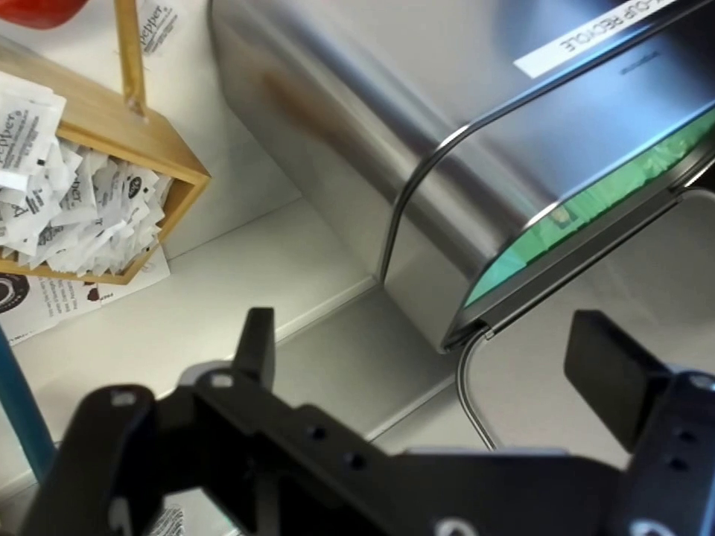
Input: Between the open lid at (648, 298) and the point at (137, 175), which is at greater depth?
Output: open lid at (648, 298)
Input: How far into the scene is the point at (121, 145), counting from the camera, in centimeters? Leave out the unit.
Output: 24.7
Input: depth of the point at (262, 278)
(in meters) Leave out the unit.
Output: 0.442
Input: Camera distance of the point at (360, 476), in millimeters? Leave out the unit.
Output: 81
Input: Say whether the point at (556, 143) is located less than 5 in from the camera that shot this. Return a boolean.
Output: false
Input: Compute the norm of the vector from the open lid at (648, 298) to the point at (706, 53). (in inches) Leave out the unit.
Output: 5.6
